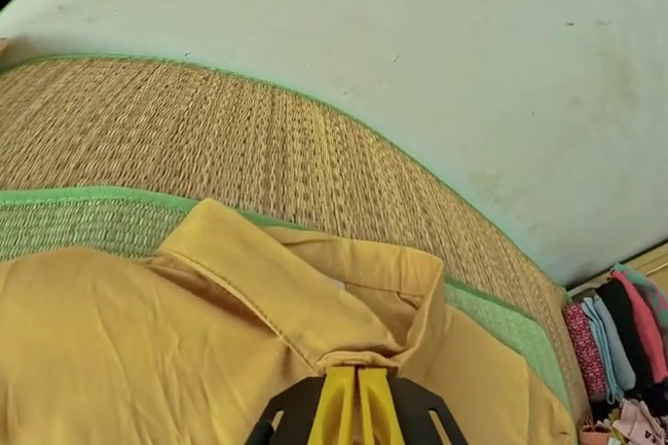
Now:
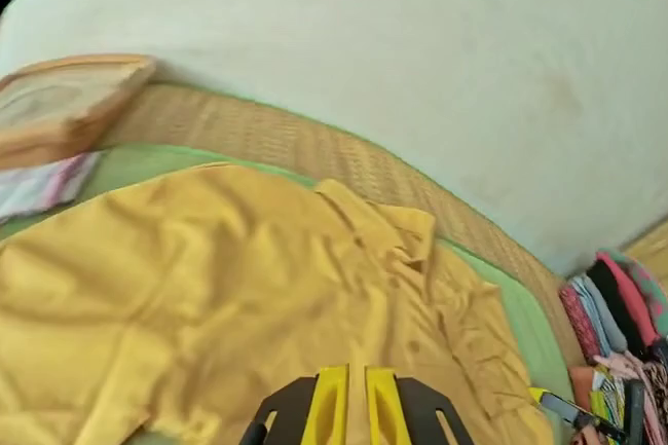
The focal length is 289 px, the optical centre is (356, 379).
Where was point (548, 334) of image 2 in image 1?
[561, 395]
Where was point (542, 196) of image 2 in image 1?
[562, 199]
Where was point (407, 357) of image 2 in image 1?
out of view
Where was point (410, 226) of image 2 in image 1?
[393, 285]
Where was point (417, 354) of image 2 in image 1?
out of view
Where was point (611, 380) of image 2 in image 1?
out of view
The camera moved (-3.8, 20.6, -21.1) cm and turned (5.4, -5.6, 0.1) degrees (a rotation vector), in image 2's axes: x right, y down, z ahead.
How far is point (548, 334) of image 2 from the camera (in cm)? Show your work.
In image 1: (561, 395)
Lens distortion: too large to triangulate
Estimated depth ≈ 69.5 cm
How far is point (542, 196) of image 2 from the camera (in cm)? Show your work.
In image 1: (562, 199)
Lens distortion: too large to triangulate
Estimated depth ≈ 77.8 cm
